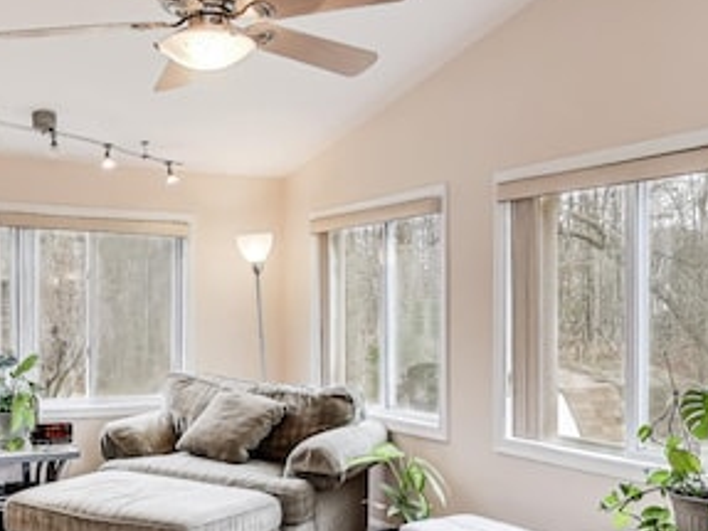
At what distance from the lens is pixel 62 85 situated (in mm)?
4231

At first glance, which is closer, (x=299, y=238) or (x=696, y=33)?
(x=696, y=33)

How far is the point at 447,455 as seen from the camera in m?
4.42

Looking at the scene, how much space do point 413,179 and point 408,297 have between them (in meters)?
0.68

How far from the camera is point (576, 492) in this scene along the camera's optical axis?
3732mm

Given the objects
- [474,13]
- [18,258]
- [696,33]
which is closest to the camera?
[696,33]

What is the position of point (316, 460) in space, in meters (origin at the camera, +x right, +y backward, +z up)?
(-0.18, -4.12, -0.95)

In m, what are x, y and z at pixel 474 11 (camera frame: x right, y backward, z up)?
(0.51, -4.06, 1.11)

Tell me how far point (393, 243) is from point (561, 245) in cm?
126

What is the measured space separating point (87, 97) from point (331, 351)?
2189 mm

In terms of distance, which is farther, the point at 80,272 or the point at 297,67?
the point at 80,272

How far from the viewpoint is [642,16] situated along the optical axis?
359cm

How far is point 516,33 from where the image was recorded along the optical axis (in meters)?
4.12

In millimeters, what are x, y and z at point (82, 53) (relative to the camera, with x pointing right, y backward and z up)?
(-1269, -3957, 985)

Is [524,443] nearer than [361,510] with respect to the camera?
Yes

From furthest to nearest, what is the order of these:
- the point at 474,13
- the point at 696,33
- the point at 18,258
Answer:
1. the point at 18,258
2. the point at 474,13
3. the point at 696,33

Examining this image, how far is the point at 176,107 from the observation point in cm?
465

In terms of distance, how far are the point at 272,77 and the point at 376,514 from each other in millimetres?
2478

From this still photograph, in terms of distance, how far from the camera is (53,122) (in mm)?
4515

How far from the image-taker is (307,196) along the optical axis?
5687 mm

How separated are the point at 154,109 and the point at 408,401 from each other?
2.15m

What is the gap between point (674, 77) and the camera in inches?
137

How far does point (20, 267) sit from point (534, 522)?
322cm
